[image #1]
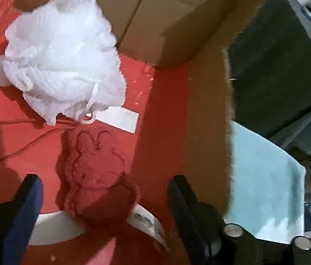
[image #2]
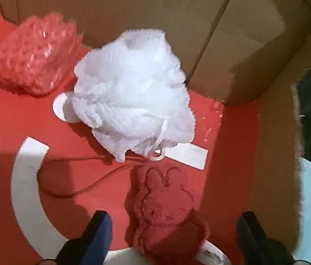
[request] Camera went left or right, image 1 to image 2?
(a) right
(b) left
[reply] b
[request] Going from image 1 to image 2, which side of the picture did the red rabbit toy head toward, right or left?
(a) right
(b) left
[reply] a
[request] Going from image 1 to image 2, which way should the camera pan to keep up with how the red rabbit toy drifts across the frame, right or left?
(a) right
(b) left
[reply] a
